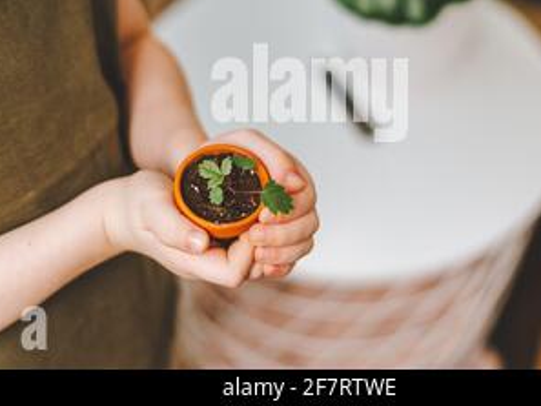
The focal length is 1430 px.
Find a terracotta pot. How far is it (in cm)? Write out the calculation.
Pixel: (199, 219)
Edge pixels: (214, 144), (223, 239)
Size in the image = sqrt((223 - 214)^2 + (239 - 144)^2) = 95 px
Physical size: about 5.4 cm
Distance = focal length * physical size / size in the image = 1430 * 5.4 / 95 = 81.3 cm
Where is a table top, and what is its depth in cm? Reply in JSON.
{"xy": [449, 135], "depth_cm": 133.5}
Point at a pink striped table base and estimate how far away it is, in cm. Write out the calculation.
Pixel: (348, 319)
Edge pixels: (177, 337), (498, 308)
Size in the image = sqrt((498 - 177)^2 + (337 - 308)^2) = 322 px
Physical size: about 30.6 cm
Distance = focal length * physical size / size in the image = 1430 * 30.6 / 322 = 135.9 cm
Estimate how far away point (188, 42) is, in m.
1.38
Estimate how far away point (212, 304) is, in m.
1.35
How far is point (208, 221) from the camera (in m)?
0.81
